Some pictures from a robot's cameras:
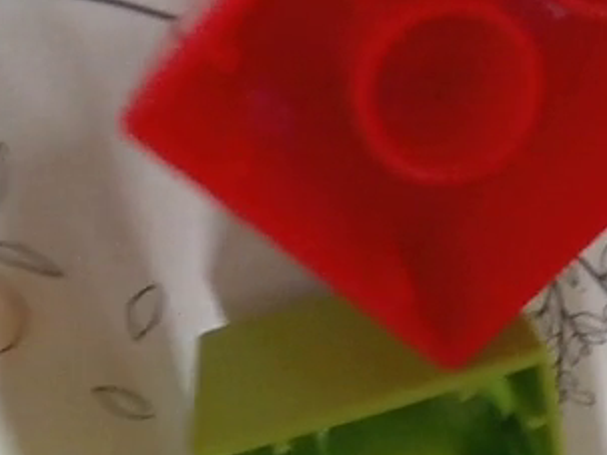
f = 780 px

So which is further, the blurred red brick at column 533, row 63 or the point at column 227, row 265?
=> The point at column 227, row 265
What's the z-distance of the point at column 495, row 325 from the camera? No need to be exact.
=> 0.06 m
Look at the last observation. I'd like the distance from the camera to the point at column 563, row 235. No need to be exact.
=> 0.06 m
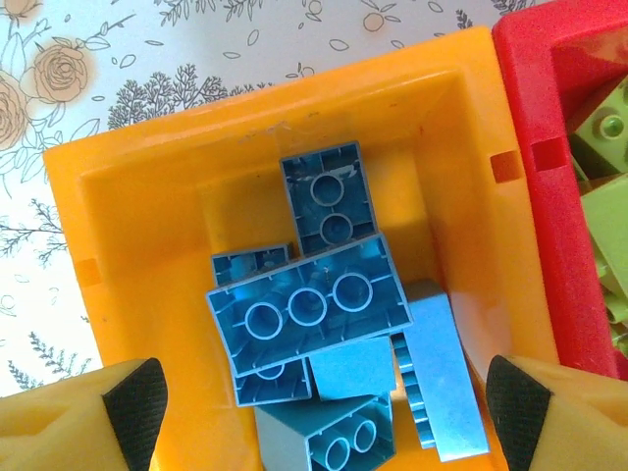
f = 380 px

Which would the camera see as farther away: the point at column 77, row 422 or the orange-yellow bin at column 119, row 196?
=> The orange-yellow bin at column 119, row 196
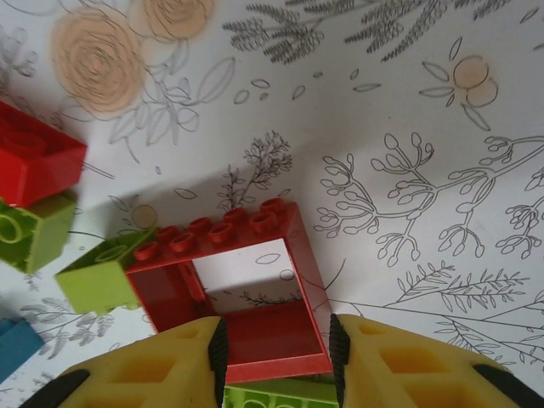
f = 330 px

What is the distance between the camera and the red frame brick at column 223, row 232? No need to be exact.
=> 0.11 m
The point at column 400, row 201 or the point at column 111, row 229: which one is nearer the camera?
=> The point at column 400, row 201
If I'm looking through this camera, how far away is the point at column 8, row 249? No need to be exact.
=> 0.14 m
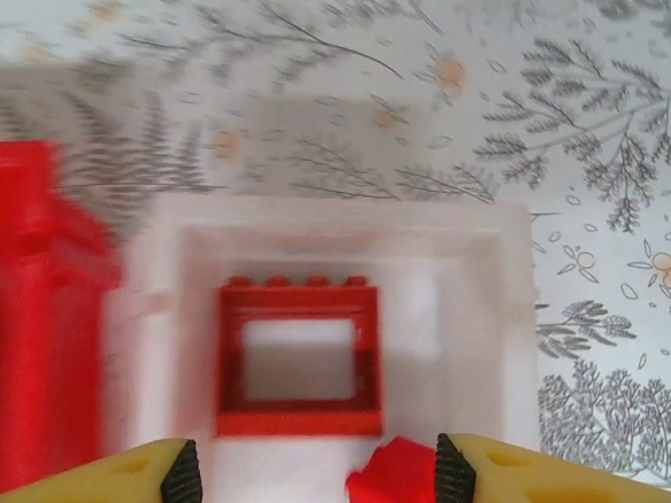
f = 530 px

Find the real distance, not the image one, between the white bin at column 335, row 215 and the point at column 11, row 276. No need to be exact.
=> 0.16 m
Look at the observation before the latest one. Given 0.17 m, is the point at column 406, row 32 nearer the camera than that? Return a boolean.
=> True
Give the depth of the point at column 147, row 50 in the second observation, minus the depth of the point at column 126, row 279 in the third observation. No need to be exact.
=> 0.05 m
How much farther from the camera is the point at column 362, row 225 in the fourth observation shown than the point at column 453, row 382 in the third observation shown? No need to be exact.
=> 0.11 m
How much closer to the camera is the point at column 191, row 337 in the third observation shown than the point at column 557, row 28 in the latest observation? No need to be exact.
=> 0.20 m
